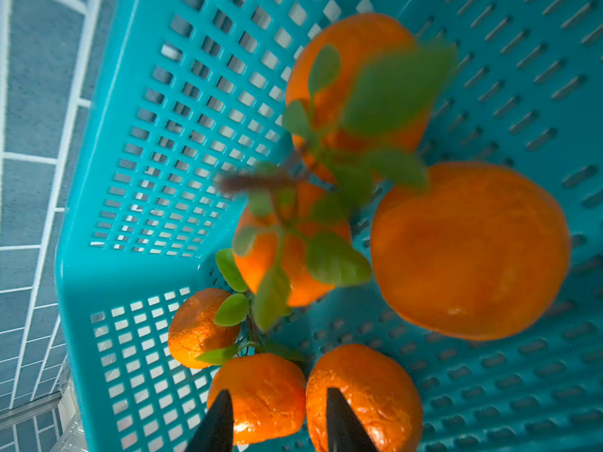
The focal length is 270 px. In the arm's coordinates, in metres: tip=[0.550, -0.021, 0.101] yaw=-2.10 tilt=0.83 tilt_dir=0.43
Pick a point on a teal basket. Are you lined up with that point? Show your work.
Teal basket: pixel (134, 123)
Going straight down, the gripper lands at: (342, 354)
Offset right in the picture ≈ -0.091 m
Offset up in the picture ≈ 0.111 m
Picture right, in the arm's axes = (cos(yaw), sin(yaw)) = (cos(-2.10), sin(-2.10)) = (-0.505, -0.863)
Picture up, in the arm's axes = (-sin(yaw), cos(yaw)) = (0.863, -0.505)
Move = offset right × picture right + offset up × picture up = -0.091 × (-0.505, -0.863) + 0.111 × (0.863, -0.505) = (0.142, 0.022) m
New position = tip + move = (0.550, -0.021) + (0.142, 0.022) = (0.692, 0.001) m
Length of the move = √(0.142² + 0.022²) = 0.144 m
Lined up (within 0.02 m)? 0.144 ≥ 0.02, so no
